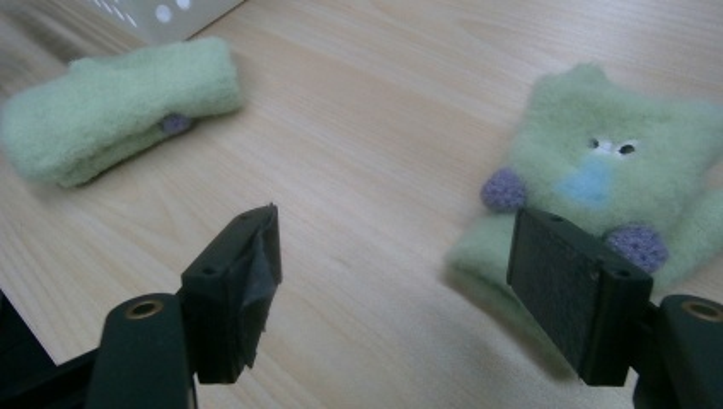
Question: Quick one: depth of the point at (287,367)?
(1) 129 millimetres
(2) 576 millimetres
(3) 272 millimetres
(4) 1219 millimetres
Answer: 1

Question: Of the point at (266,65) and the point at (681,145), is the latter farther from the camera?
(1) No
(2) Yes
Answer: 1

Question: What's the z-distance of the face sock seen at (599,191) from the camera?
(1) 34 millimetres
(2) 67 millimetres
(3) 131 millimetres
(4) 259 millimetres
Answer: 3

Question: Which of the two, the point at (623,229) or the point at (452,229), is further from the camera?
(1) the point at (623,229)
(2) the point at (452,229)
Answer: 2

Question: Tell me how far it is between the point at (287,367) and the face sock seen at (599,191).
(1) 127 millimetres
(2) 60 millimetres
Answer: 1

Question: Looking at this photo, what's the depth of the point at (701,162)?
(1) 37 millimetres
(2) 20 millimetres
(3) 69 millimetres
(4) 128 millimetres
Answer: 4

